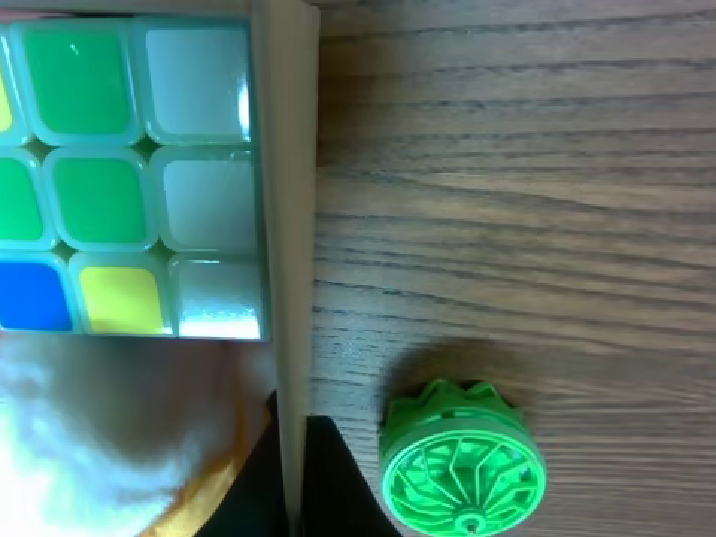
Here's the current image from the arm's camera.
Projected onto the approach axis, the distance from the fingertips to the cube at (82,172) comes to 0.009 m.
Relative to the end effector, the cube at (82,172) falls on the left.
